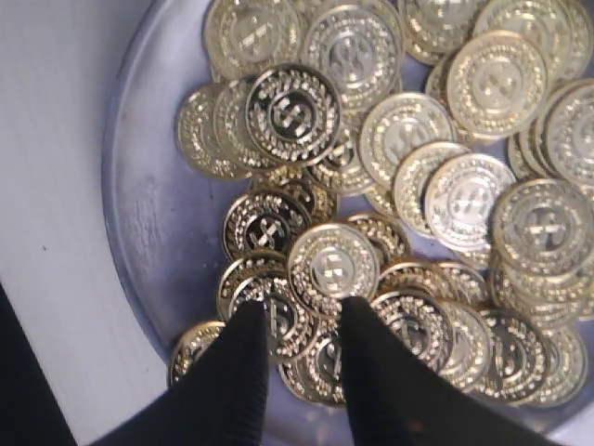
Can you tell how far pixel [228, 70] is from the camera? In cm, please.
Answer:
16.0 cm
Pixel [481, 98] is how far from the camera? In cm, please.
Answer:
15.7 cm
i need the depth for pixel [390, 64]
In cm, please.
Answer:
15.8 cm
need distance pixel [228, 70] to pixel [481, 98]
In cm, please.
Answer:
8.7 cm
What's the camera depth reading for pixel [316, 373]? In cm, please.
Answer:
17.0 cm
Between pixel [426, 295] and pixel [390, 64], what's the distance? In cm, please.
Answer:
8.3 cm
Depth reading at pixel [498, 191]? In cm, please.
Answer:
16.2 cm
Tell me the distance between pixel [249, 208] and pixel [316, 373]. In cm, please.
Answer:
6.6 cm
